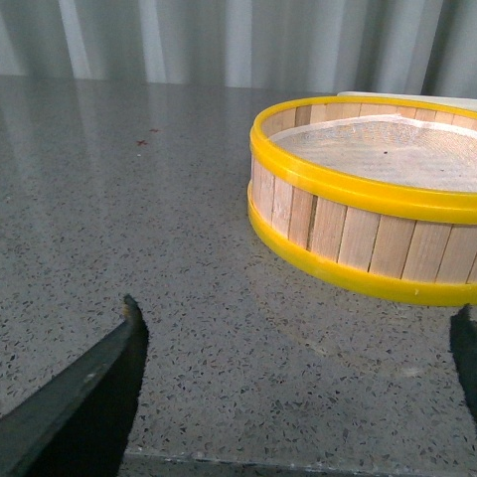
[request] The yellow-rimmed steamer basket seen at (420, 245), left of the hand or right of it?
[a] right [b] left
[reply] a
[request] find the forward offset of the yellow-rimmed steamer basket from the fingertips along the approach axis
[a] 9.9 cm [b] 15.9 cm
[reply] a
